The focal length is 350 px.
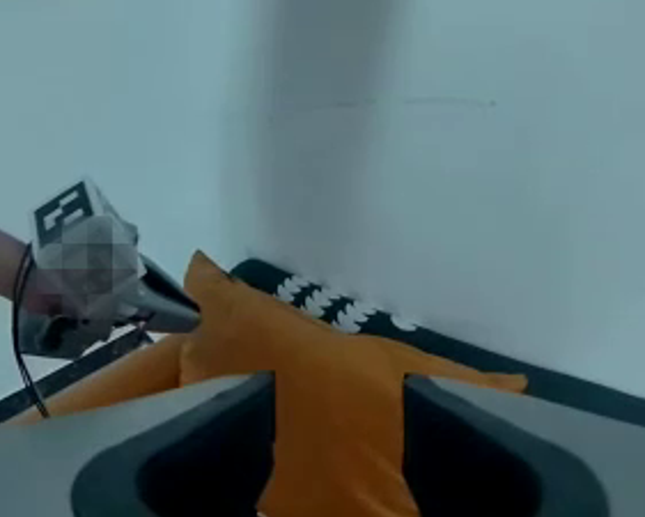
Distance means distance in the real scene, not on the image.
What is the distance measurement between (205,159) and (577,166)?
0.651 m

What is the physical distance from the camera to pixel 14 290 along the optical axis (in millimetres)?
246

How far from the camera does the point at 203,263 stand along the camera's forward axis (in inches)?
23.07

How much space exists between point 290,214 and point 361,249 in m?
0.145

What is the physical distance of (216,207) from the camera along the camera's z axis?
0.728 metres

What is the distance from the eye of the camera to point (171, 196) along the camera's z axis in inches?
34.54

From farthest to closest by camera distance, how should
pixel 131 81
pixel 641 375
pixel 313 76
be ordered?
pixel 131 81 → pixel 313 76 → pixel 641 375

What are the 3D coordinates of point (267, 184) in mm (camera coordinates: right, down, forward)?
(-95, -124, 578)

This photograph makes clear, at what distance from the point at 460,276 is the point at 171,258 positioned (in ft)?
2.990

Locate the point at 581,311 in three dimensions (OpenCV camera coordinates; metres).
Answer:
(0.270, 0.063, 0.315)

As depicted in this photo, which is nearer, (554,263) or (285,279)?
(554,263)

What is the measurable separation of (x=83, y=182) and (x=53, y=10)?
115.7 centimetres

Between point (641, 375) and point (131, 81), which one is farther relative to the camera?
point (131, 81)

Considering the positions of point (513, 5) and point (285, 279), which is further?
point (285, 279)

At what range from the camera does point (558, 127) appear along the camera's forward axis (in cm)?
25.9

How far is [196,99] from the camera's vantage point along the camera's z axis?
623mm

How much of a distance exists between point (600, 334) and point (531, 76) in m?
0.274

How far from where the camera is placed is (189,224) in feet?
2.806

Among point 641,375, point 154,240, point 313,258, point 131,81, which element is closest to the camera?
point 641,375

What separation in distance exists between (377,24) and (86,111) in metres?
1.130

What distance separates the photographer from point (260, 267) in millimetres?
672

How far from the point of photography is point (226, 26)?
48.3 centimetres

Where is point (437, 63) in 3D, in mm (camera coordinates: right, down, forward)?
(118, -197, 306)
